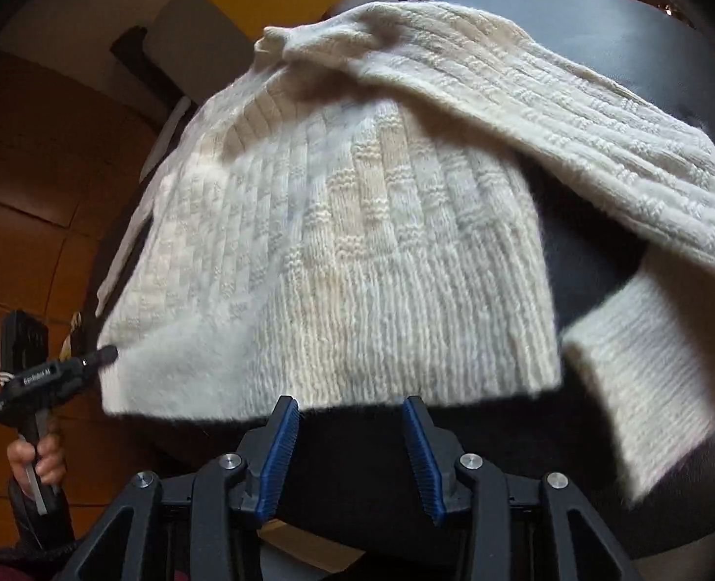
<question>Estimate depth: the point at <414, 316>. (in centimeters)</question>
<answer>Approximately 12.6 cm.</answer>
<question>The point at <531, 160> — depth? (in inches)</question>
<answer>The depth is 5.0 in.</answer>
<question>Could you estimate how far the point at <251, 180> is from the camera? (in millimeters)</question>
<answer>It's roughly 228 mm from the lens.</answer>
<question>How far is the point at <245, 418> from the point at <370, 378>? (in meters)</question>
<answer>It comes to 0.079 m.</answer>
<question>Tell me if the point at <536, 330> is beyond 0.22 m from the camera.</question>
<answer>No.</answer>
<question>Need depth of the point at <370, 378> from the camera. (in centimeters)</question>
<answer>About 12.9 cm from the camera.</answer>
